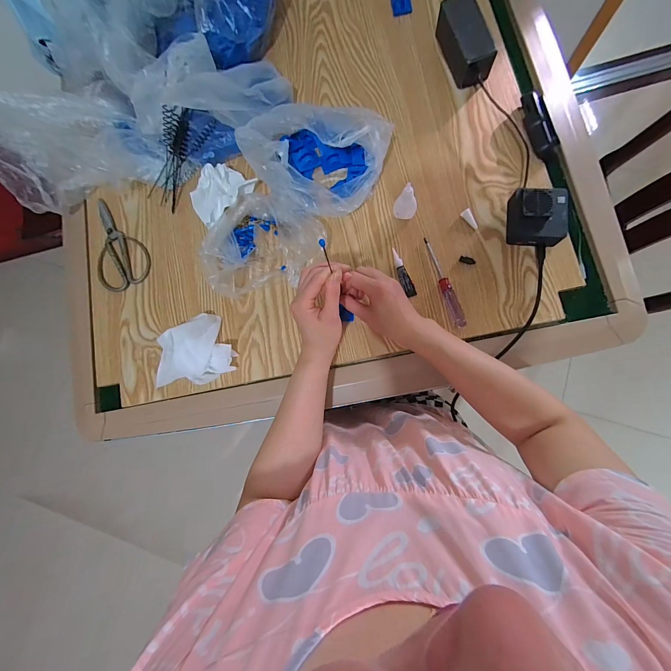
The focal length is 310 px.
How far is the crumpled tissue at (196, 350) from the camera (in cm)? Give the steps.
Opposite edges: (160, 354), (237, 354)
Physical span parallel to the image plane ≈ 12.1 cm
Span in pixels = 237 - 160 = 77 px
Depth = focal length × physical span / span in pixels = 310 × 12.1 / 77 = 48.7 cm
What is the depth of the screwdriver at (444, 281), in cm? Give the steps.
Opposite edges: (426, 238), (461, 327)
Physical span parallel to the image plane ≈ 14.8 cm
Span in pixels = √((461 - 426)² + (327 - 238)²) = 96 px
Depth = focal length × physical span / span in pixels = 310 × 14.8 / 96 = 47.8 cm
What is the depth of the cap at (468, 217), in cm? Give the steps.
Opposite edges: (463, 210), (477, 229)
Physical span parallel to the image plane ≈ 3.7 cm
Span in pixels = √((477 - 463)² + (229 - 210)²) = 24 px
Depth = focal length × physical span / span in pixels = 310 × 3.7 / 24 = 47.8 cm
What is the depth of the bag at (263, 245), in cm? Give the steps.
Opposite edges: (200, 247), (320, 246)
Physical span parallel to the image plane ≈ 18.9 cm
Span in pixels = √((320 - 200)² + (247 - 246)²) = 120 px
Depth = focal length × physical span / span in pixels = 310 × 18.9 / 120 = 48.8 cm
